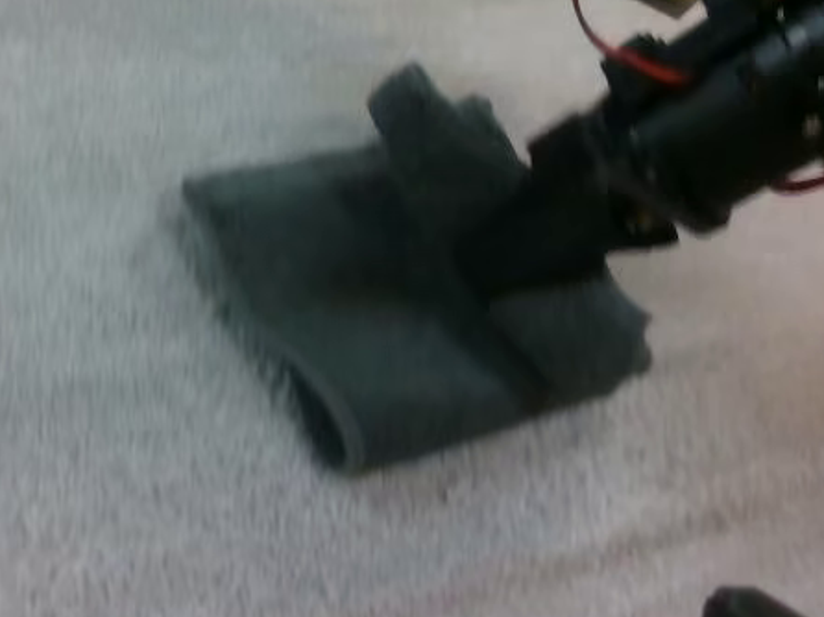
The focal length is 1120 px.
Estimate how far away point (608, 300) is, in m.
0.433
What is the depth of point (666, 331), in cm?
48.2
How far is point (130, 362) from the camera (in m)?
0.368
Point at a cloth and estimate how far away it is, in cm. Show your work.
Location: (350, 292)
Opposite edges: (332, 153), (507, 425)
Size in the image = sqrt((507 - 332)^2 + (425 - 153)^2) = 323 px
Actual size ≈ 12.9 cm
Distance = focal length * actual size / size in the image = 1120 * 12.9 / 323 = 44.7 cm
